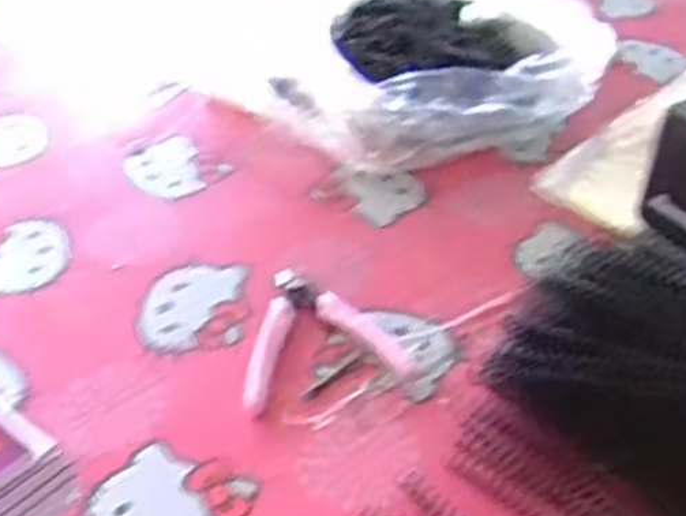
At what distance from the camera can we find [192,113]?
814 mm

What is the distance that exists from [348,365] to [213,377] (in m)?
0.081

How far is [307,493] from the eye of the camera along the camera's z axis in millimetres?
537

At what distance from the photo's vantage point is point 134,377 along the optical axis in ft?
1.943

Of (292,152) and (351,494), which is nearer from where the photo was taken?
(351,494)

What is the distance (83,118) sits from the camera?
2.753ft

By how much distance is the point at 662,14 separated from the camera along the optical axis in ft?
3.465

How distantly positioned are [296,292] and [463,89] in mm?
220

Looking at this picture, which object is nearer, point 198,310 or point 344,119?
point 198,310

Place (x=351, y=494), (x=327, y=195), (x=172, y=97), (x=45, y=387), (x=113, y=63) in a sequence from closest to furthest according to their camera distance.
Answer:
(x=351, y=494) < (x=45, y=387) < (x=327, y=195) < (x=172, y=97) < (x=113, y=63)

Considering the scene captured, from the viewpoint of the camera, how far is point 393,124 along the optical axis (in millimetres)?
746

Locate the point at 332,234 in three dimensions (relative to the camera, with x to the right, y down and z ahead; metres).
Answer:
(-0.008, -0.017, 0.704)

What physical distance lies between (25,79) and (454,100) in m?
0.421

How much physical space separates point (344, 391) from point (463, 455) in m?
0.082

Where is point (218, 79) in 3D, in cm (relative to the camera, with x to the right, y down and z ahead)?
(-10.5, -15.0, 83.0)

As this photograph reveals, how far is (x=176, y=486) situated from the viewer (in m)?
0.537

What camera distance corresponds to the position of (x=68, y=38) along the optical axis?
0.989 m

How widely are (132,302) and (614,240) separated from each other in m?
0.332

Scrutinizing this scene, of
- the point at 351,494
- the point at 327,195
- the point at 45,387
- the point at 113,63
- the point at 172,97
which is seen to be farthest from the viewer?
the point at 113,63

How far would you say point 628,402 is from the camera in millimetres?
528

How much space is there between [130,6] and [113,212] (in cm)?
39.5

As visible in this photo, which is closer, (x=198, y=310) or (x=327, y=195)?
(x=198, y=310)

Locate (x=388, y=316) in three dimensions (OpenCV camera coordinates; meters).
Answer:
(0.029, 0.037, 0.631)
